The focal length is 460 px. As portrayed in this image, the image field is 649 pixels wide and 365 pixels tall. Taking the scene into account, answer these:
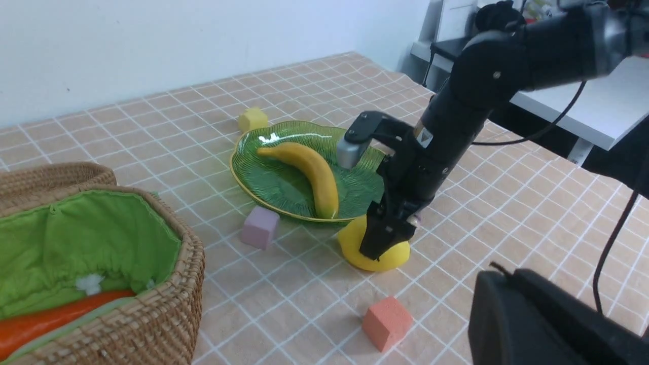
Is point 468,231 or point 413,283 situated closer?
point 413,283

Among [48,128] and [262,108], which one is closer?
[48,128]

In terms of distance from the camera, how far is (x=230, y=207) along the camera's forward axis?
0.644 meters

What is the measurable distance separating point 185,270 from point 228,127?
48.6 centimetres

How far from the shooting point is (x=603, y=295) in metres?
0.629

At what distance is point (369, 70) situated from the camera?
1.176 meters

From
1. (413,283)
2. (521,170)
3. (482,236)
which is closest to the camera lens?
(413,283)

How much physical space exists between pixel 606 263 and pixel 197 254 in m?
0.609

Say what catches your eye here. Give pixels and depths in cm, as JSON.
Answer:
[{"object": "white shelf", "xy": [603, 101], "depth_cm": 124.4}]

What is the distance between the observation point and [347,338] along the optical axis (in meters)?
0.504

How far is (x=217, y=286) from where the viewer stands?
20.81 inches

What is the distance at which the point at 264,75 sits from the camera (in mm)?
1030

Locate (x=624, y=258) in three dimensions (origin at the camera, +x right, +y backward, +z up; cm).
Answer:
(45.5, -70.6, -10.8)

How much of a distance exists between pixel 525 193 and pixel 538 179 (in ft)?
0.231

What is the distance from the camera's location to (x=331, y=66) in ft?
3.794

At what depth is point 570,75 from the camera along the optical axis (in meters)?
0.373

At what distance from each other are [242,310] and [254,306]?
14 millimetres

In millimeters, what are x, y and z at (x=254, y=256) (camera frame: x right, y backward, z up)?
(-93, -576, -86)
